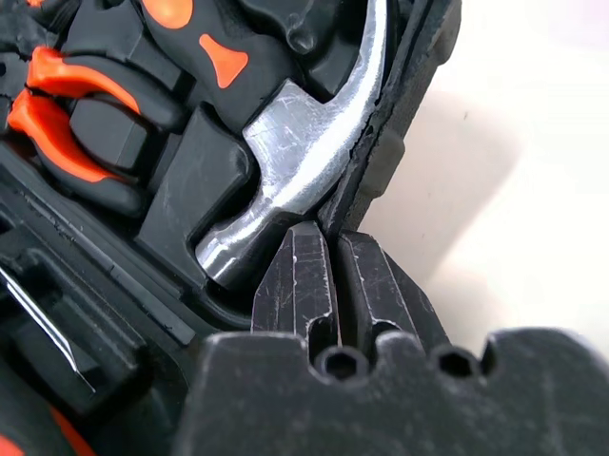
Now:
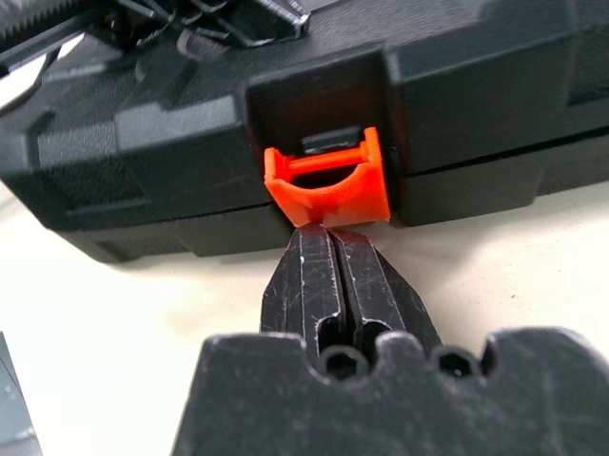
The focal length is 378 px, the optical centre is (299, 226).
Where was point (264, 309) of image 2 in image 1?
on the gripper
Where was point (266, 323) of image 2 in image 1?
on the gripper
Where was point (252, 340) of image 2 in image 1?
on the gripper
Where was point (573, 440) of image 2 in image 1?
on the gripper
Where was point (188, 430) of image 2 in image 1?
on the gripper
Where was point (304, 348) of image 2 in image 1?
on the gripper
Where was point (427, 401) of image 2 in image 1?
on the gripper
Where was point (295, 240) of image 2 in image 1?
on the gripper
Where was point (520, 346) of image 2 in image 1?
on the gripper
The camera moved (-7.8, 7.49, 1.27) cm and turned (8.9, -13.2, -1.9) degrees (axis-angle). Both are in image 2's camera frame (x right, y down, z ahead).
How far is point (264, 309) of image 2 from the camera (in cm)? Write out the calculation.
Match in image 1: it moves with the camera, so can't triangulate
Estimated depth ≈ 6.8 cm
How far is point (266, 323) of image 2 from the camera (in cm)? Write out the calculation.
Match in image 1: it moves with the camera, so can't triangulate
Estimated depth ≈ 6.4 cm
